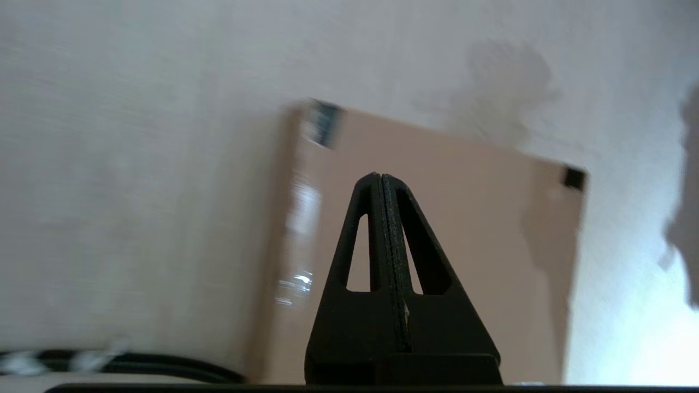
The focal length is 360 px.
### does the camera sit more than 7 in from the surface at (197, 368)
Yes

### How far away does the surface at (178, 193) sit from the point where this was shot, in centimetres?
37.3 cm or so.

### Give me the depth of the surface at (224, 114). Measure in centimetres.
Its depth is about 37.8 cm.

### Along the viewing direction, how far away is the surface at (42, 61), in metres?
I'd say 0.315 m.

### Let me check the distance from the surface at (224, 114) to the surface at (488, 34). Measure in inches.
About 14.4 in.

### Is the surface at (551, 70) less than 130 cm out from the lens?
Yes

